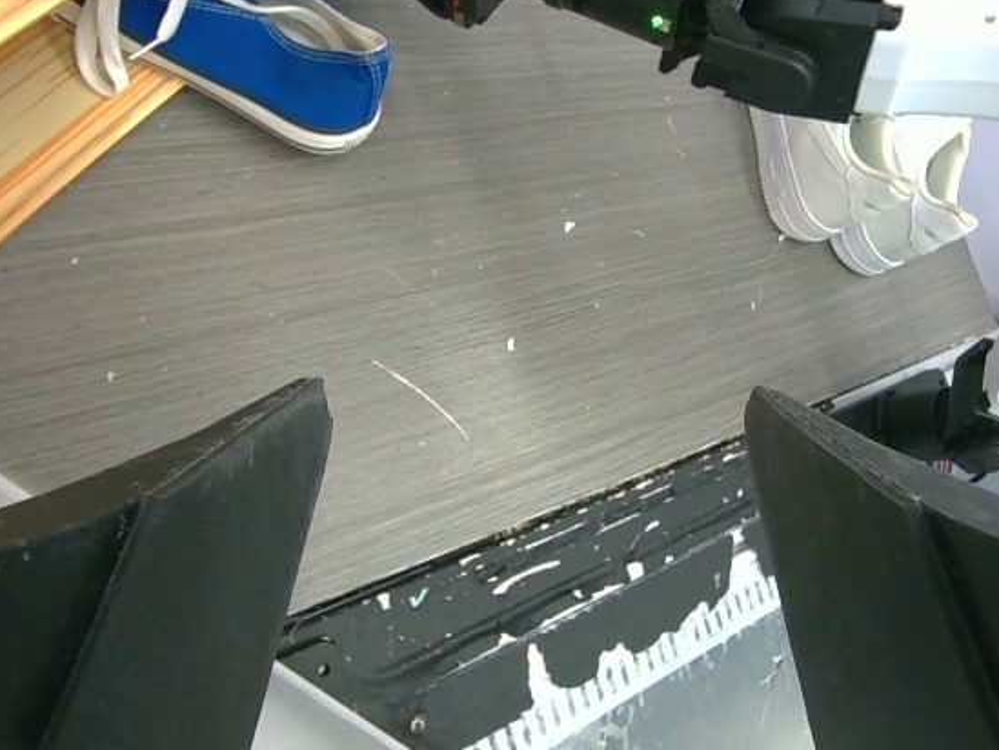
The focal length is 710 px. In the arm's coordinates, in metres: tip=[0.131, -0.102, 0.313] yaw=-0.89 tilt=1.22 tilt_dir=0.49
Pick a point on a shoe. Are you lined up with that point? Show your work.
Shoe: at (204, 11)
Spot straight below the gripper: (293, 479)
Error right in the picture: about -0.084 m
Error up in the picture: about 0.243 m
Picture right, in the arm's axes = (cos(yaw), sin(yaw)) = (cos(-0.89), sin(-0.89)) = (0.629, -0.777)
Picture up, in the arm's axes = (-sin(yaw), cos(yaw)) = (0.777, 0.629)
Move = error right * picture right + error up * picture up = -0.084 * (0.629, -0.777) + 0.243 * (0.777, 0.629) = (0.136, 0.218) m
Target = tip + move = (0.131, -0.102) + (0.136, 0.218) = (0.267, 0.116) m
Distance to move = sqrt(0.136^2 + 0.218^2) = 0.257 m
Lined up (within 0.02 m)? 0.257 >= 0.02, so no
